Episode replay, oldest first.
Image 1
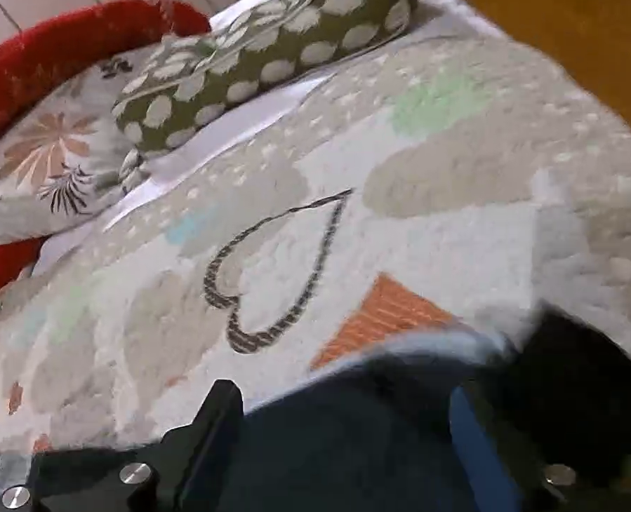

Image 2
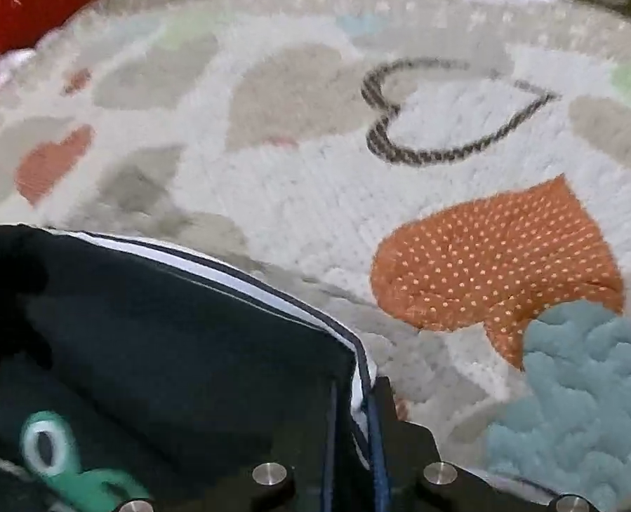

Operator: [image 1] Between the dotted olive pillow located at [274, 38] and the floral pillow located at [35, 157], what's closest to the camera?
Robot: the dotted olive pillow
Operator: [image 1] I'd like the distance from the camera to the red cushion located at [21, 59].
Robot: approx. 55.8 cm
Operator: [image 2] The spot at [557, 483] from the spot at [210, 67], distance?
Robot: approx. 37.5 cm
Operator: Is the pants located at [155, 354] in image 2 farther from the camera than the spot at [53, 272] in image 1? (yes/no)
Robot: no
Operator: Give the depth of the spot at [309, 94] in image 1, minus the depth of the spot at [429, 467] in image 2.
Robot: 36.3 cm
